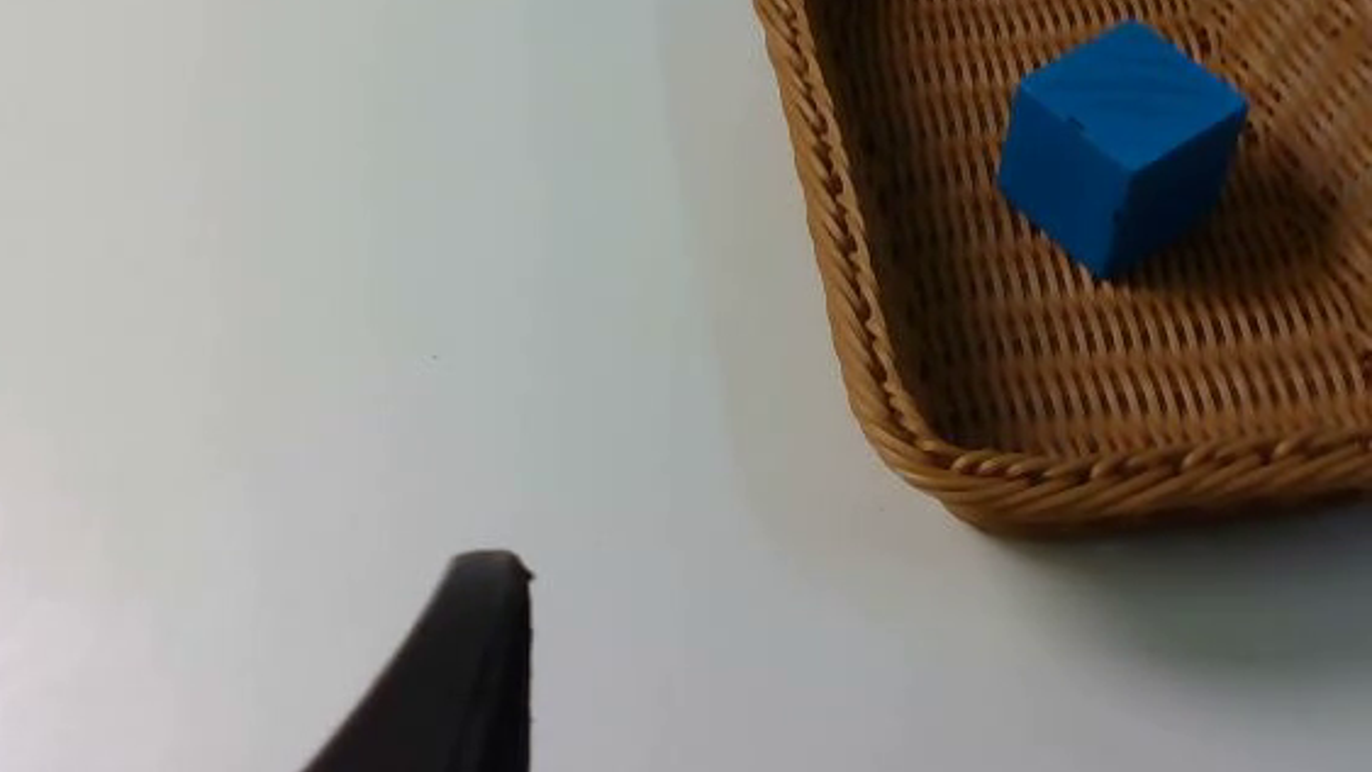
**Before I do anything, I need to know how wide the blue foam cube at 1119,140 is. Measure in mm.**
For the blue foam cube at 1119,140, the width is 74 mm.

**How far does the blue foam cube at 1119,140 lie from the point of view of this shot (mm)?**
The distance from the camera to the blue foam cube at 1119,140 is 452 mm.

